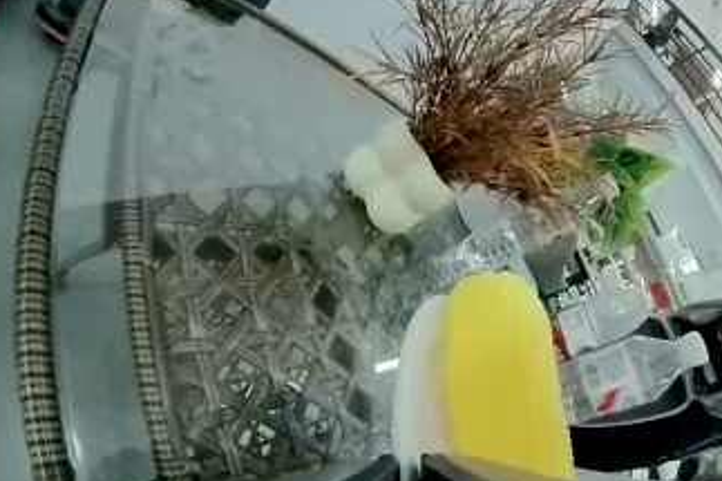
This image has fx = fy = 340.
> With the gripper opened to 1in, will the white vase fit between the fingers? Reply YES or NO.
NO
